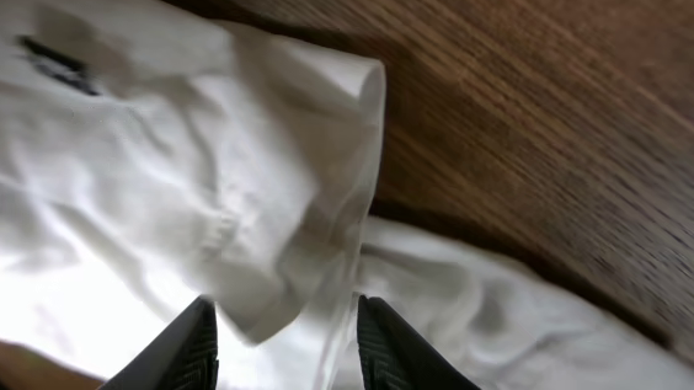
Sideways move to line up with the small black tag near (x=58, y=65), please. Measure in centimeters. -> left: 6.0cm
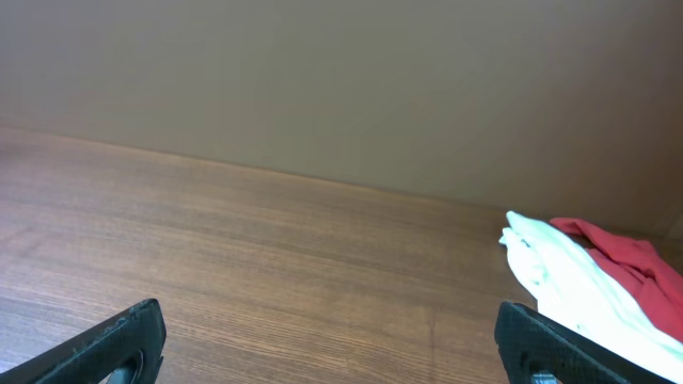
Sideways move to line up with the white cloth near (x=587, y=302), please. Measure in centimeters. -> right: 26.3cm
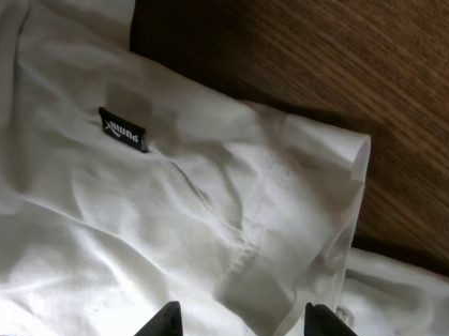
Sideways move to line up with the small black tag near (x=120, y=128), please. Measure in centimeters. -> left: 4.2cm
